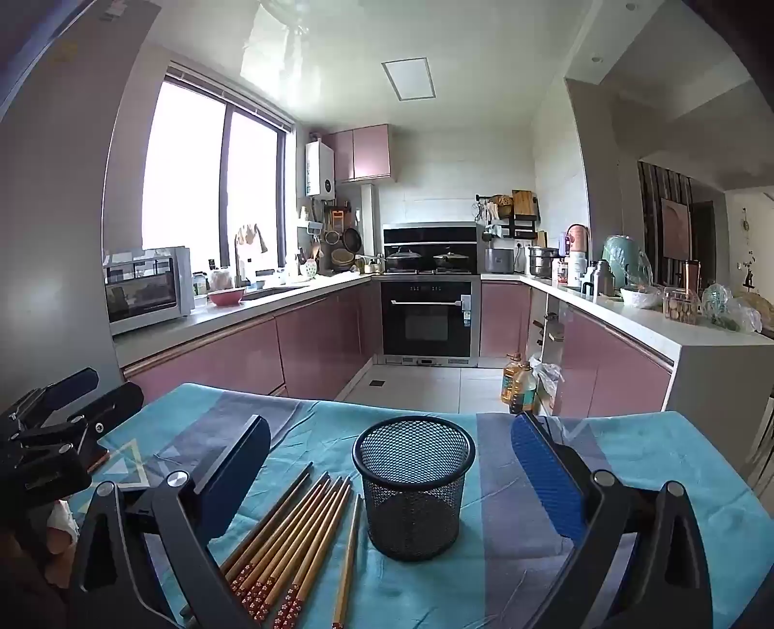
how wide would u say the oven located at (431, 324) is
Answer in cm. 80.9 centimetres
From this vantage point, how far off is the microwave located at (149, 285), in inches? 27.6 inches
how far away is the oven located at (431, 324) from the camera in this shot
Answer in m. 2.442 metres
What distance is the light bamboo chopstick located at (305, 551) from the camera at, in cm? 19.4 centimetres
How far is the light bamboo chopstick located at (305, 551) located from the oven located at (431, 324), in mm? 2302 millimetres
